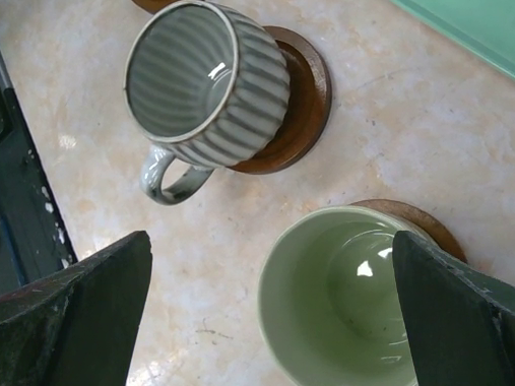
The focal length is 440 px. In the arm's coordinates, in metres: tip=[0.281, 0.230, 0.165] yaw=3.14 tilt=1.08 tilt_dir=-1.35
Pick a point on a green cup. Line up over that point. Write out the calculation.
Green cup: at (332, 326)
Going straight down, the gripper lands at: (361, 248)
Error right in the image ~ -0.014 m
Error up in the image ~ -0.046 m
Image right, in the arm's axes = (cos(yaw), sin(yaw)) = (cos(3.14), sin(3.14)) = (-1.000, 0.002)
Image up, in the arm's axes = (-sin(yaw), cos(yaw)) = (-0.002, -1.000)
Move = error right * image right + error up * image up = -0.014 * (-1.000, 0.002) + (-0.046) * (-0.002, -1.000) = (0.014, 0.046) m
Goal = tip + move = (0.281, 0.230) + (0.014, 0.046) = (0.295, 0.276) m
Distance to move = sqrt(0.014**2 + 0.046**2) = 0.048 m
Lined up to begin with (within 0.02 m)? 0.048 >= 0.02, so no
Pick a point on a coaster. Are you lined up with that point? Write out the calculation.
Coaster: at (309, 108)
Going straight down, the gripper lands at: (361, 248)
Error right in the image ~ -0.033 m
Error up in the image ~ 0.096 m
Image right, in the arm's axes = (cos(yaw), sin(yaw)) = (cos(3.14), sin(3.14)) = (-1.000, 0.002)
Image up, in the arm's axes = (-sin(yaw), cos(yaw)) = (-0.002, -1.000)
Move = error right * image right + error up * image up = -0.033 * (-1.000, 0.002) + 0.096 * (-0.002, -1.000) = (0.033, -0.096) m
Goal = tip + move = (0.281, 0.230) + (0.033, -0.096) = (0.314, 0.134) m
Distance to move = sqrt(0.033**2 + (-0.096)**2) = 0.102 m
Lined up (within 0.02 m)? 0.102 >= 0.02, so no
